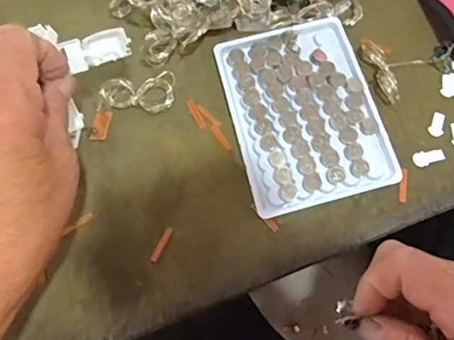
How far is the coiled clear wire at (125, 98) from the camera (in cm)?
35.0
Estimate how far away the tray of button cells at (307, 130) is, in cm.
34.3
